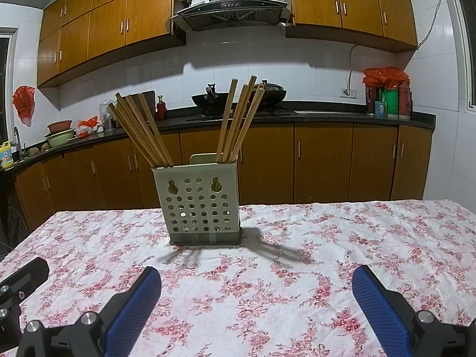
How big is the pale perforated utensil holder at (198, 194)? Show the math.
Actual span: about 15.5 cm
Edges: (193, 155), (199, 244)
Span in the image = sqrt((199 - 193)^2 + (244 - 155)^2) = 89 px
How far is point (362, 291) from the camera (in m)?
0.102
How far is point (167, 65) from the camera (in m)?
1.729
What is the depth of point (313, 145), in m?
1.498
